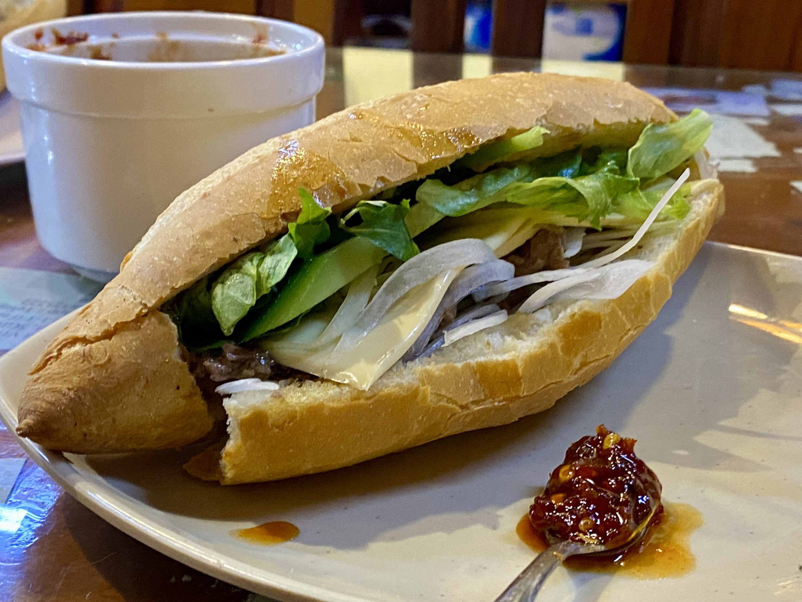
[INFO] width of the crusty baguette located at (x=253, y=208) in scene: 8.8 cm
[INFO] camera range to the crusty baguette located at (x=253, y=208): 30.6 cm
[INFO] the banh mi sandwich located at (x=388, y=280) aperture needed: 9.3 cm
